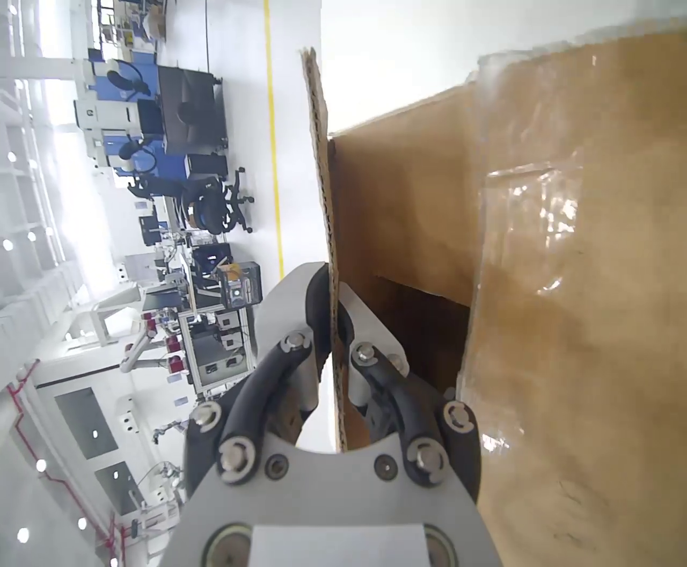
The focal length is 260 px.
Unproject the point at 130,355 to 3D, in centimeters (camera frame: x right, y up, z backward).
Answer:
(-262.2, -89.3, -318.7)

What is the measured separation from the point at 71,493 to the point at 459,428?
28.391ft

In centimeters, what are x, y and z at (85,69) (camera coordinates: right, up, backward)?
(-282.7, 245.8, -255.2)

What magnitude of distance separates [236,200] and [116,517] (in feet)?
26.118

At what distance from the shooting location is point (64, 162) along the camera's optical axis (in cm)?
510.5

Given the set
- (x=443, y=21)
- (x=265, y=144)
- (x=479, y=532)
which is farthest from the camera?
(x=265, y=144)

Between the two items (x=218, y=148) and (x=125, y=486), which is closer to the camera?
(x=218, y=148)

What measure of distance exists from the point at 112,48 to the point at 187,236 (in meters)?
3.412

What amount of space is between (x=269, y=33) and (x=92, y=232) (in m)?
6.437

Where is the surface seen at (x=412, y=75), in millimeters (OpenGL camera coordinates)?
(94, 253, -296)

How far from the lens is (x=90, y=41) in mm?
3738

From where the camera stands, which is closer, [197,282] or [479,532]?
[479,532]

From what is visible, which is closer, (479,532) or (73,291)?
(479,532)

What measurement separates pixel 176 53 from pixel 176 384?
6696 mm

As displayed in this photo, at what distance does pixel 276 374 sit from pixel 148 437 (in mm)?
7739

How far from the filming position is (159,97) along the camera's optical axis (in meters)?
2.675

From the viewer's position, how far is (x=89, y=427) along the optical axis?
5353 millimetres

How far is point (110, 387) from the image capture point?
541.4 centimetres

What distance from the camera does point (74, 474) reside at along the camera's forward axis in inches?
196.83

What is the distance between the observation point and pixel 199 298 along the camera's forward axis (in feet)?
10.166

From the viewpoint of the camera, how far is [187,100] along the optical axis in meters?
2.694

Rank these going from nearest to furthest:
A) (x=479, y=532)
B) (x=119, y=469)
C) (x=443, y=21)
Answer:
1. (x=479, y=532)
2. (x=443, y=21)
3. (x=119, y=469)

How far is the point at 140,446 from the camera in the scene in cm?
555.2
